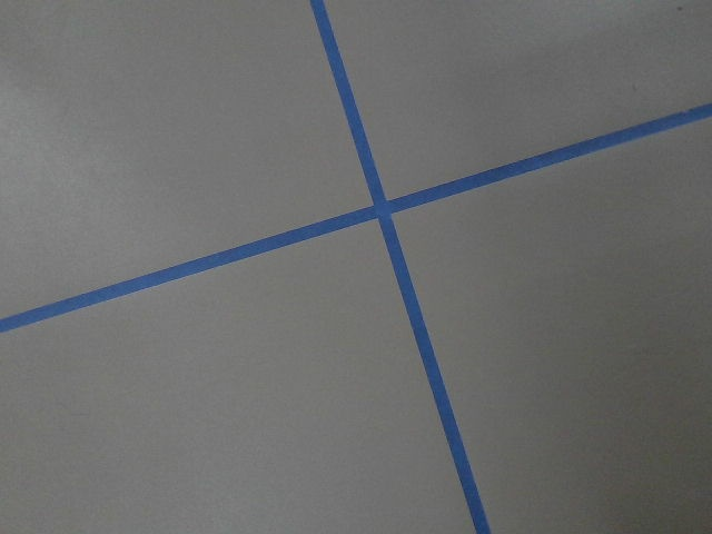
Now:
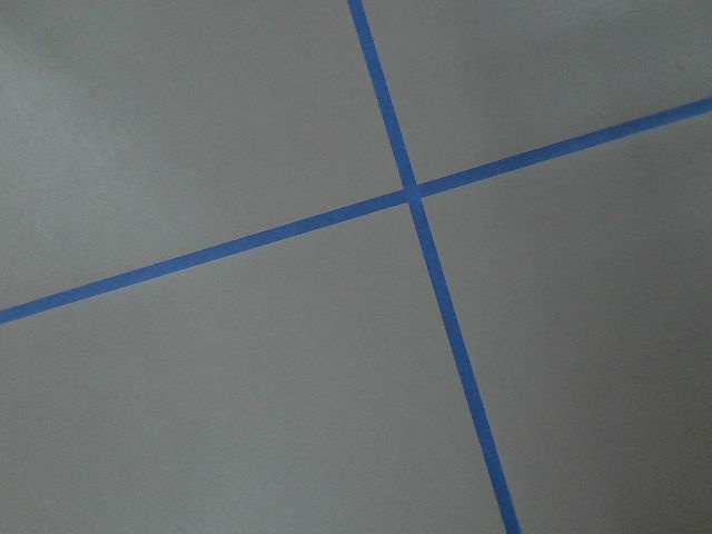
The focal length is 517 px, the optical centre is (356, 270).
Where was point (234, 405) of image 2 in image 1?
[207, 420]
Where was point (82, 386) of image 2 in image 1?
[55, 403]
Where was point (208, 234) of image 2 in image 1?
[181, 250]
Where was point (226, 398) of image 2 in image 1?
[200, 413]
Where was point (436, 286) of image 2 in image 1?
[406, 299]
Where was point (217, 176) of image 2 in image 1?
[190, 193]
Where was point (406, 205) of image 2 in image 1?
[376, 221]
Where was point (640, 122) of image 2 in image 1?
[600, 140]
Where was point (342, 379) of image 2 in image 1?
[314, 393]
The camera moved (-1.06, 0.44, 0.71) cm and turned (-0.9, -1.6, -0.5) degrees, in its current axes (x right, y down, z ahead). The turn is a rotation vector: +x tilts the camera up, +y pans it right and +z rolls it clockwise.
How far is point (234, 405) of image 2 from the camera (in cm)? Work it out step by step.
In image 1: (207, 420)
Lens distortion: small
With the camera's turn undone = (207, 420) rotated by (0.9, 1.6, 0.5) degrees = (222, 409)
Parallax in x = 222 − 234 = -12 px
Pixels from centre = 222 − 356 = -134 px
Depth = (focal length × move right − pixels from centre × move ahead) ÷ parallax = (517 × (-1.06) − (-134) × 0.71) ÷ (-12) = (-548.02 − (-95.14)) ÷ (-12) = -452.88 ÷ (-12) = 37.7 cm
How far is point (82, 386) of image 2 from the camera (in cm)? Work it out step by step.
In image 1: (55, 403)
Lens distortion: small
With the camera's turn undone = (55, 403) rotated by (0.9, 1.6, 0.5) degrees = (74, 390)
Parallax in x = 74 − 82 = -8 px, too small to triangulate
Depth ≈ 38.9 cm
